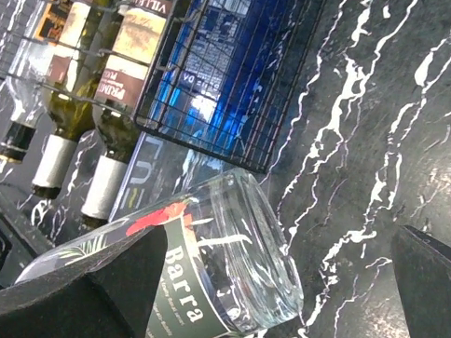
- If the camera image were accidentally flipped horizontally once, which side of the gripper would the blue bottle at pixel <204, 108> be on, left or right?
1. left 2. right
- 2. right
- If a printer prints this photo starting from its top edge, which of the wine bottle at pixel <138, 40> or the blue bottle at pixel <204, 108> gets printed first?
1. the blue bottle 2. the wine bottle
- 2. the wine bottle
